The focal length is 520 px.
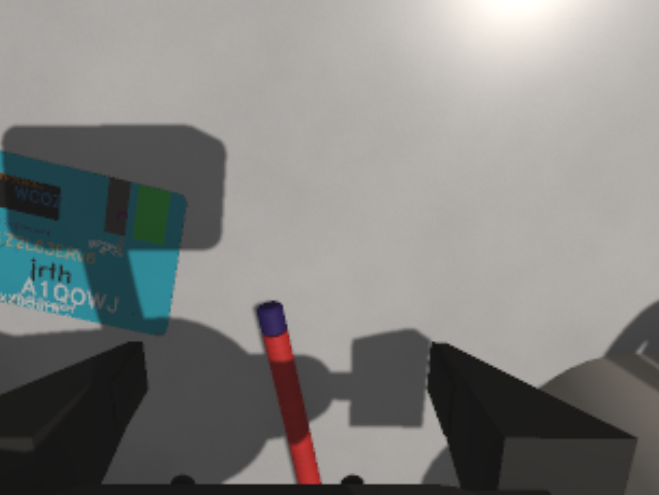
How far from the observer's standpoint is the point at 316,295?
182 mm

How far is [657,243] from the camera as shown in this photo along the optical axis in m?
0.177

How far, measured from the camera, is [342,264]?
7.04 inches

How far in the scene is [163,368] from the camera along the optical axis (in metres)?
0.191

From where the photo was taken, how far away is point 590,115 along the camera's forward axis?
16.5cm

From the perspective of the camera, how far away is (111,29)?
157 mm

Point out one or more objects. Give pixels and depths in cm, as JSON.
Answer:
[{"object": "pen", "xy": [288, 392], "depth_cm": 18.3}, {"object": "card", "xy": [48, 236], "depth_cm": 17.5}]

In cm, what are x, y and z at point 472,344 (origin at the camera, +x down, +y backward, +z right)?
(3.7, -18.8, 5.2)

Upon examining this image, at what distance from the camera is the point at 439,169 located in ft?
0.556

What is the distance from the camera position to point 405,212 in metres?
0.174
